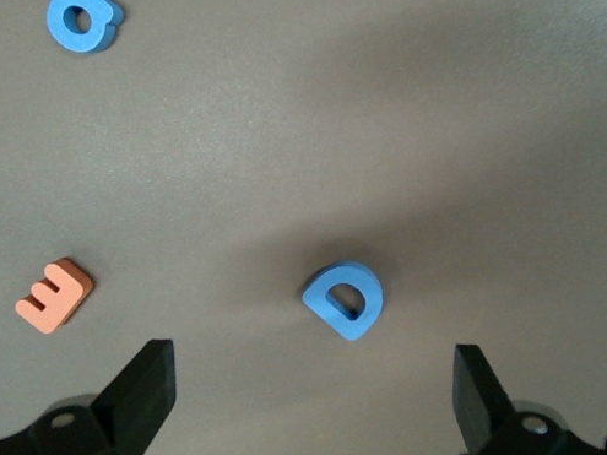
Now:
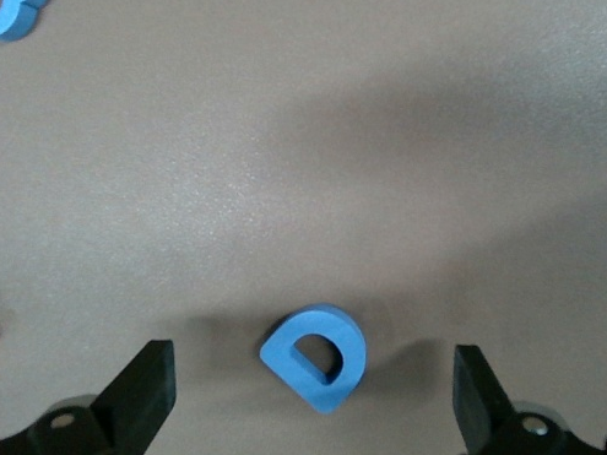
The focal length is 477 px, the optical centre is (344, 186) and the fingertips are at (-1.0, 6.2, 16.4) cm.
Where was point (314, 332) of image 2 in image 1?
[342, 282]
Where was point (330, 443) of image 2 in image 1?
[354, 361]
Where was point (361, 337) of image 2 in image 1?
[379, 286]
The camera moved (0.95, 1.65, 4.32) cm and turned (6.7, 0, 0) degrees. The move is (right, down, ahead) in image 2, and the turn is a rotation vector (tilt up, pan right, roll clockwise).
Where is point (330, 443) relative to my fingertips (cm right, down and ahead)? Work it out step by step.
Same point in image 1: (354, 361)
Lens distortion: small
Corrected for the turn = (354, 361) rotated by (-6.7, 0, 0) degrees = (355, 427)
Shift in x = 355 - 330 = 25 px
Pixels from centre = 355 - 344 = 11 px
Depth = (focal length × move right - pixels from centre × move ahead) / shift = (477 × 0.95 - 11 × 4.32) / 25 = (453.15 - 47.52) / 25 = 405.63 / 25 = 16.2 cm
Right of the camera = (x - centre x) × depth / focal length = (330 - 344) × 16.2 / 477 = -0.5 cm
Down from the camera = (y - centre y) × depth / focal length = (443 - 186) × 16.2 / 477 = 8.7 cm
From the fingertips = (right, down, depth) - fingertips = (-0.5, 8.7, 16.2) - (-1.0, 6.2, 16.4) = (0.5, 2.5, -0.2) cm
Would the fingertips close on that exact spot? no
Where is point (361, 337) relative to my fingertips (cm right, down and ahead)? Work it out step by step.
Same point in image 1: (379, 286)
Lens distortion: small
Corrected for the turn = (379, 286) rotated by (-6.7, 0, 0) degrees = (380, 346)
Shift in x = 380 - 361 = 19 px
Pixels from centre = 380 - 344 = 36 px
Depth = (focal length × move right - pixels from centre × move ahead) / shift = (477 × 0.95 - 36 × 4.32) / 19 = (453.15 - 155.52) / 19 = 297.63 / 19 = 15.7 cm
Right of the camera = (x - centre x) × depth / focal length = (361 - 344) × 15.7 / 477 = 0.6 cm
Down from the camera = (y - centre y) × depth / focal length = (337 - 186) × 15.7 / 477 = 5.0 cm
From the fingertips = (right, down, depth) - fingertips = (0.6, 5.0, 15.7) - (-1.0, 6.2, 16.4) = (1.6, -1.2, -0.7) cm
Would the fingertips close on that exact spot? maybe
